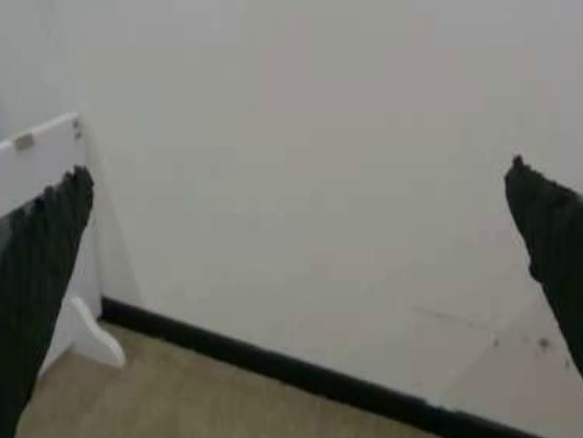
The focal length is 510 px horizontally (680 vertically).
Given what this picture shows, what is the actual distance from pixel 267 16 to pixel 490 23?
1.280ft

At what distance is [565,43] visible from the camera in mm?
805

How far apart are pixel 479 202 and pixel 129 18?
75.6cm

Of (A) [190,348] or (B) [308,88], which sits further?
(A) [190,348]

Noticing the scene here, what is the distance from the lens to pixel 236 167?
1.07 metres

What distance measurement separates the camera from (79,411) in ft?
3.46

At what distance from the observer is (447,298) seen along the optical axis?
0.99m

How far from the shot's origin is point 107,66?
111.4 cm

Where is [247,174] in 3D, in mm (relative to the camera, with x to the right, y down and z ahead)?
(-96, -72, 1064)

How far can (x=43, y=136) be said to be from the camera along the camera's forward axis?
1.05m

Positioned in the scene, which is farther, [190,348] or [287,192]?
[190,348]

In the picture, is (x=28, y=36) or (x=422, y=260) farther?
(x=28, y=36)

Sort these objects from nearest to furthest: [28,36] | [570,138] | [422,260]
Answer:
[570,138] → [422,260] → [28,36]

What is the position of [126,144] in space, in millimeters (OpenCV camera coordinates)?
(-381, -129, 1148)

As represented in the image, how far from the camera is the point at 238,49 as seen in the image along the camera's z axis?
1.00 m

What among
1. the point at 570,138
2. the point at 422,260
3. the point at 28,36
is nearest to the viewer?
the point at 570,138

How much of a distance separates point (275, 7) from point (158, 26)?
0.27 meters

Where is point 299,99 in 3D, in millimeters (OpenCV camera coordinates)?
(12, -174, 982)

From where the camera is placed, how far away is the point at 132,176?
3.822ft

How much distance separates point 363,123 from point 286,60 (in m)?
0.17

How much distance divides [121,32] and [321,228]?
1.757 feet

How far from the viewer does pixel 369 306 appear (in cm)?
105.0

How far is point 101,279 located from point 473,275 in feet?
2.90
